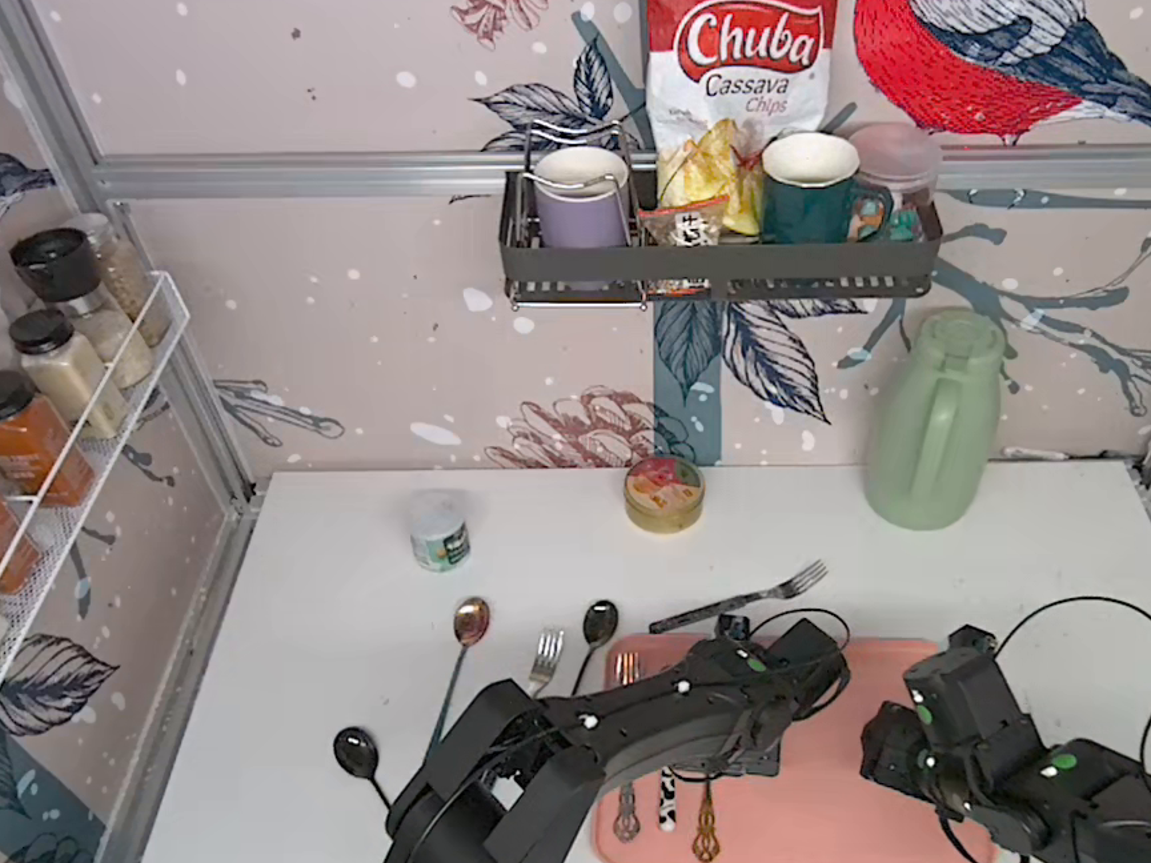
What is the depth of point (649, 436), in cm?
124.9
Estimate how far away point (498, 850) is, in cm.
54.4
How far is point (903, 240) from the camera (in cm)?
90.2
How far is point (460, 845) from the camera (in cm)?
55.9
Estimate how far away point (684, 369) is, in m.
1.188
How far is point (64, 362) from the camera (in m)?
0.773
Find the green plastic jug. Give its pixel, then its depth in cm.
(927, 450), 103.1 cm
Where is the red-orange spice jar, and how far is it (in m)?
(28, 445), 0.722 m
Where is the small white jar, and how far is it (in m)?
(437, 521), 1.111 m
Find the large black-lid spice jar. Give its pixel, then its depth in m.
(59, 264), 0.796 m
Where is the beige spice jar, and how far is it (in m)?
(57, 366), 0.770 m
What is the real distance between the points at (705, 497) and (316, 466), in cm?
50.7
